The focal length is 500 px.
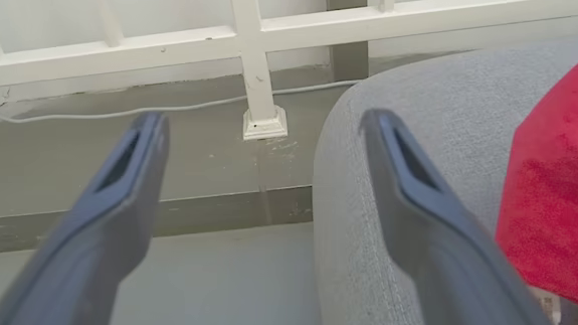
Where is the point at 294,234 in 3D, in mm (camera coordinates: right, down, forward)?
(7, 104, 742)

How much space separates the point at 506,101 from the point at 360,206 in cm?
13.2

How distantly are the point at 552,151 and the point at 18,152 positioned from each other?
0.855 metres

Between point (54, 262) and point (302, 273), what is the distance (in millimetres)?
636

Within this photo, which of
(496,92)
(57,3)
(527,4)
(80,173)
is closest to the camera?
(496,92)

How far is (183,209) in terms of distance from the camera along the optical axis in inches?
28.47

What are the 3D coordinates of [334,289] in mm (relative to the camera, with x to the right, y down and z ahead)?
(31, 85, 356)

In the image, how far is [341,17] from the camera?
0.695 m

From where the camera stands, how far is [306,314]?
648mm

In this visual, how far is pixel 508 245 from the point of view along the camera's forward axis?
0.230 metres

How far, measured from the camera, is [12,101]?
3.243ft

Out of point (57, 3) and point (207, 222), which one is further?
point (57, 3)

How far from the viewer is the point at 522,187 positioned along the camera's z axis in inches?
8.92

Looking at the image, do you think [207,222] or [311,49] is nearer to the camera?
[207,222]

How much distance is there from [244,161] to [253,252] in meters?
0.134

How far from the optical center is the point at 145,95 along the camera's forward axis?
0.946 m

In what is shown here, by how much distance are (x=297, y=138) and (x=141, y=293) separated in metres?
0.322

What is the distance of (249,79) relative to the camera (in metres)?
0.743

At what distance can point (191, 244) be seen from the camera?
2.443ft

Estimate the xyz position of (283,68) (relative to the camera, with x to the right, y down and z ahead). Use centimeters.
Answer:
(-0.8, -19.2, 100.0)

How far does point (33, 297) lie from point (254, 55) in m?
0.674

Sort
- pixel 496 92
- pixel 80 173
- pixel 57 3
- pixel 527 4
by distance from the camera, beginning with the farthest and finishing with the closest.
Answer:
pixel 57 3 > pixel 80 173 > pixel 527 4 > pixel 496 92
